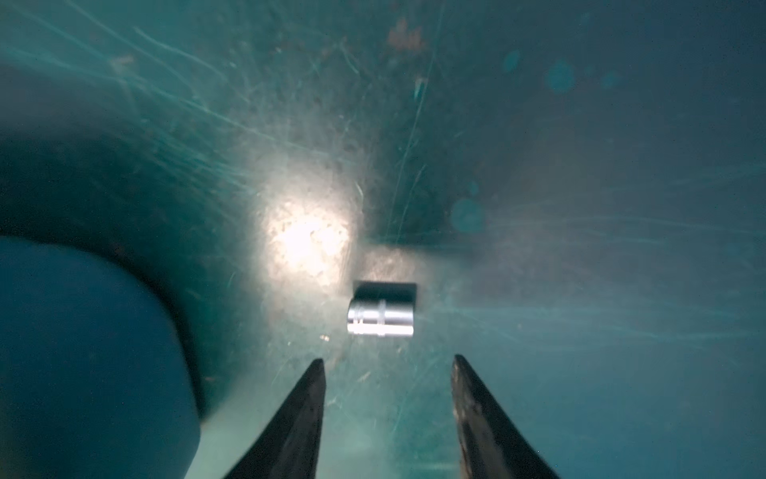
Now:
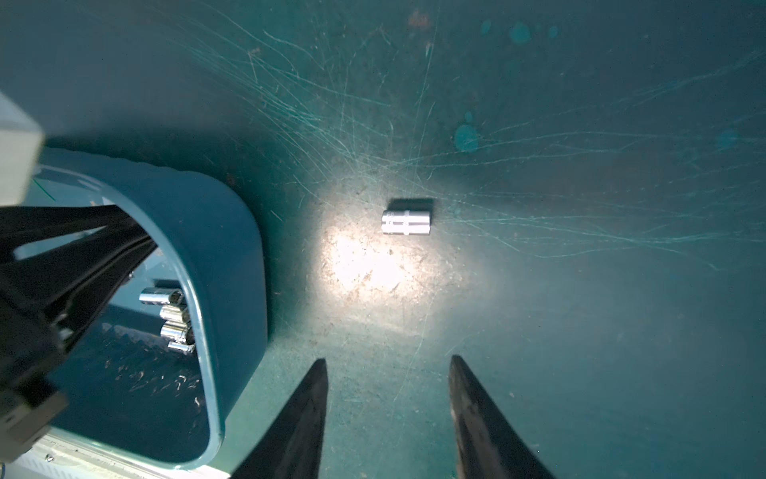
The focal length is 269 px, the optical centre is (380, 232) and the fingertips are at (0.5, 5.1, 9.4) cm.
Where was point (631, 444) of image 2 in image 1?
out of view
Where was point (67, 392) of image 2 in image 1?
out of view
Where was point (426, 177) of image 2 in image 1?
[409, 258]
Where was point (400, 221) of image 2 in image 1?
[373, 318]
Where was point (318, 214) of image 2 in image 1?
[257, 294]
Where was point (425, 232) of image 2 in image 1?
[406, 333]
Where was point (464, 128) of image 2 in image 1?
[465, 202]
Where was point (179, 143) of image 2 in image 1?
[24, 198]
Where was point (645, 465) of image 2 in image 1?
out of view
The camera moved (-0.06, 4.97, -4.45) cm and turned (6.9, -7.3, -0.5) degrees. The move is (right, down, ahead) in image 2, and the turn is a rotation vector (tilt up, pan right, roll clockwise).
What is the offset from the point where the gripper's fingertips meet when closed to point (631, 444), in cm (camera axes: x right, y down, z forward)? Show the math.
In image 1: out of view, so can't triangulate
Depth by eye ≈ 17.1 cm
Right of the camera ≈ 16.0 cm
Down from the camera ≈ 12.7 cm
Offset = (right, down, depth) - fingertips = (16.0, 12.7, 17.1) - (0.5, 5.1, 9.4) = (15.5, 7.6, 7.7) cm
If I closed now, would that point be between the fingertips? no
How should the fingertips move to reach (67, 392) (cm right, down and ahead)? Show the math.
In image 1: out of view, so can't triangulate
Depth by eye ≈ 18.0 cm
Right of the camera ≈ -21.1 cm
Down from the camera ≈ 10.1 cm
Offset = (right, down, depth) - fingertips = (-21.1, 10.1, 18.0) - (0.5, 5.1, 9.4) = (-21.6, 5.0, 8.6) cm
If I closed now, would that point be between the fingertips? no
